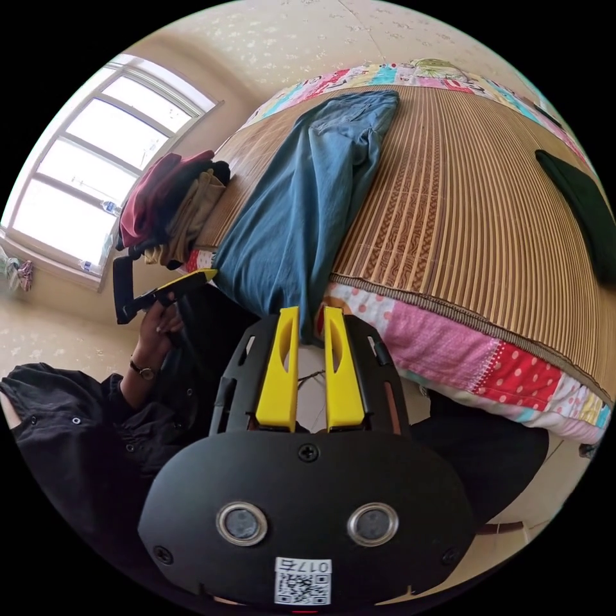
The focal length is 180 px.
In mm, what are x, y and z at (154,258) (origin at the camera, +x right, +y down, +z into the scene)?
(-433, -156, 382)

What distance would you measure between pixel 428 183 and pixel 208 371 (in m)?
0.486

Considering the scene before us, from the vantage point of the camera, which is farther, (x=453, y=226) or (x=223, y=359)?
(x=223, y=359)

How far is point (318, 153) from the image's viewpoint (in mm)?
231

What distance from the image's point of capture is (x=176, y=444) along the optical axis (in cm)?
18.4

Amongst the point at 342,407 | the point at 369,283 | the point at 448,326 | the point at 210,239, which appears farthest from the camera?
the point at 210,239

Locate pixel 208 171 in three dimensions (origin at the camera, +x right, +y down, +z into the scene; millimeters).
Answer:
(-286, -410, 370)

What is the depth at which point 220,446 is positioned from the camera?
0.043 meters

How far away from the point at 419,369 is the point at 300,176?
32.6cm

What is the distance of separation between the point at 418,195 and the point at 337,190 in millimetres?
104

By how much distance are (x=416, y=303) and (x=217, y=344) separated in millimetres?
386

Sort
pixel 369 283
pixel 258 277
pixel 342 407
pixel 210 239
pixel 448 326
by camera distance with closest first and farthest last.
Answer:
1. pixel 342 407
2. pixel 448 326
3. pixel 369 283
4. pixel 258 277
5. pixel 210 239

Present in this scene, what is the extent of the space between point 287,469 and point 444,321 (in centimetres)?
16.6

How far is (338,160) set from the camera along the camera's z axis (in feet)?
0.651

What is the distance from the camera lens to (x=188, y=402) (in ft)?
0.848

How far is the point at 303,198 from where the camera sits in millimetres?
228

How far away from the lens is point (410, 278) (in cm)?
15.7

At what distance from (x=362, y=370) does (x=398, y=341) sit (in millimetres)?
109

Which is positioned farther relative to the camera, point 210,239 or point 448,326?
point 210,239

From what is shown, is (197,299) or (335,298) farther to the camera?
(197,299)

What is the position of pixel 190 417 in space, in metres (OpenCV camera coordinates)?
(-0.201, 0.175, 0.238)

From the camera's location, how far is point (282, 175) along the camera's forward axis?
0.287 m

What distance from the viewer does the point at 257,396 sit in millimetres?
66
